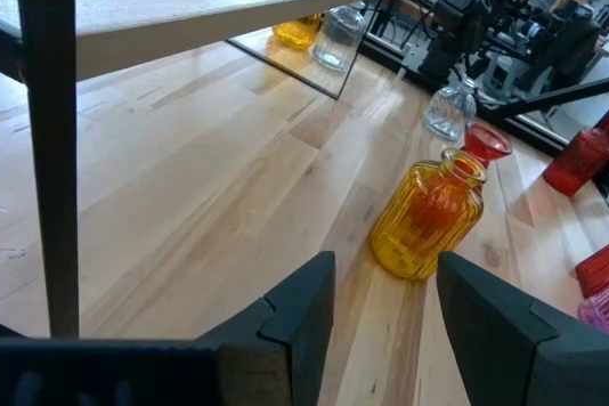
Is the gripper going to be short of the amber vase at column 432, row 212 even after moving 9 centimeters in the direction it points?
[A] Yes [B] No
[A]
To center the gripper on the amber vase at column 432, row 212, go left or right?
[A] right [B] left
[A]
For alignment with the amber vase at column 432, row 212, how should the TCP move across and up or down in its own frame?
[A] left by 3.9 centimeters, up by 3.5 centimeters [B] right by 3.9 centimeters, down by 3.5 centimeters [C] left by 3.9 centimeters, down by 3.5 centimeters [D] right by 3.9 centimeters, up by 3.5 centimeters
[B]
